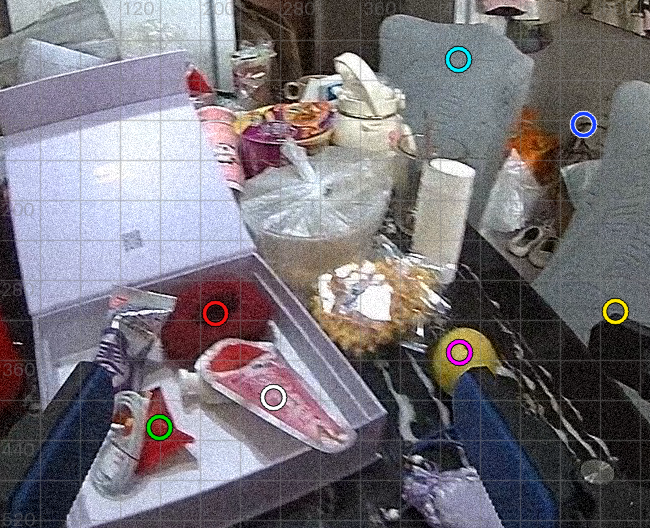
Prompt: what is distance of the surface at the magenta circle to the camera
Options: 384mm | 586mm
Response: 384mm

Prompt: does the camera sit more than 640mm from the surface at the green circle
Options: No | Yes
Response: No

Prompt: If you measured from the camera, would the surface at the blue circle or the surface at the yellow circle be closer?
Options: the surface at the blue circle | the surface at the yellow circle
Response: the surface at the yellow circle

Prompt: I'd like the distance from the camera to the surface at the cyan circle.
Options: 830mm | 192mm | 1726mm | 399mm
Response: 830mm

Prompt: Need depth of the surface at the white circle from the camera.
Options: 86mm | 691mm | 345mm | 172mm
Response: 345mm

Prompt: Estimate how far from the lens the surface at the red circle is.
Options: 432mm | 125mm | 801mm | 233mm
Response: 432mm

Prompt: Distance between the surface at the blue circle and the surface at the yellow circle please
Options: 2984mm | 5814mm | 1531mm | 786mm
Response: 1531mm

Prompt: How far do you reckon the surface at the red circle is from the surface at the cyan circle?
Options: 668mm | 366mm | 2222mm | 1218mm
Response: 668mm

